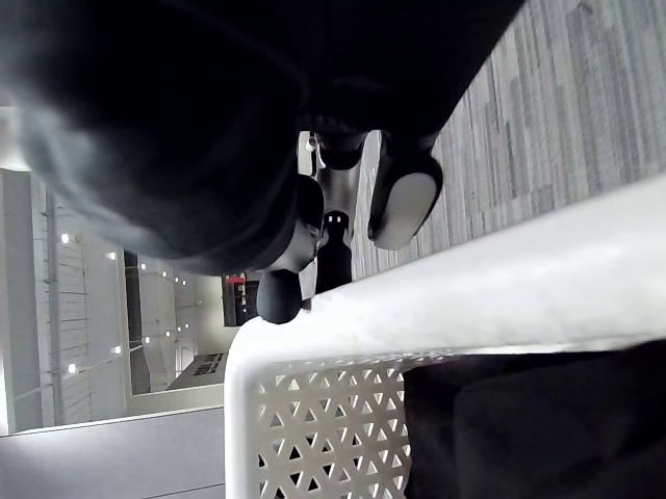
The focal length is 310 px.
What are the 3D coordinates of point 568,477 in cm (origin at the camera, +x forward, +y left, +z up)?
(12.3, -9.7, -8.4)

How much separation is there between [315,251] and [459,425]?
12.2 centimetres

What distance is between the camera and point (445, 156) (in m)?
1.130

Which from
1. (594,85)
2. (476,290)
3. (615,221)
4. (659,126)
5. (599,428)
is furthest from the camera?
(594,85)

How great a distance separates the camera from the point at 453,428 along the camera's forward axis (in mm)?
175

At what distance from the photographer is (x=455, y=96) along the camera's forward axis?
7.5 centimetres

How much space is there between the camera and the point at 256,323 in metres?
0.153

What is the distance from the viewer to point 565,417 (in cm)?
12.7

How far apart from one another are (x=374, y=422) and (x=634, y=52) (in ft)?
2.534

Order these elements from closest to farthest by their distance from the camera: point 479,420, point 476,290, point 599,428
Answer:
1. point 476,290
2. point 599,428
3. point 479,420

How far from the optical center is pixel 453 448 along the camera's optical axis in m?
0.175

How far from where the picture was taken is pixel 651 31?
498 mm

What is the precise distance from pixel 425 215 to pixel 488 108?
0.989 meters

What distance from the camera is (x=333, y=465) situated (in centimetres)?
19.4

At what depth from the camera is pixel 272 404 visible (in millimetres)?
178

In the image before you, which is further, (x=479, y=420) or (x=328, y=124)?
(x=479, y=420)

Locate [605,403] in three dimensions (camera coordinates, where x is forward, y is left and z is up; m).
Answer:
(0.118, -0.106, -0.053)

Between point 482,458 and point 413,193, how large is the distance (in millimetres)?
134

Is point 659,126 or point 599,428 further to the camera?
point 659,126

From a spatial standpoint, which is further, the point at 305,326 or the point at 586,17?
the point at 586,17

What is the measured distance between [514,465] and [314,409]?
105 millimetres

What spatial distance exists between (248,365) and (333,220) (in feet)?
0.283

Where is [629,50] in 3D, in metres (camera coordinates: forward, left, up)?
(0.539, -0.543, 0.385)
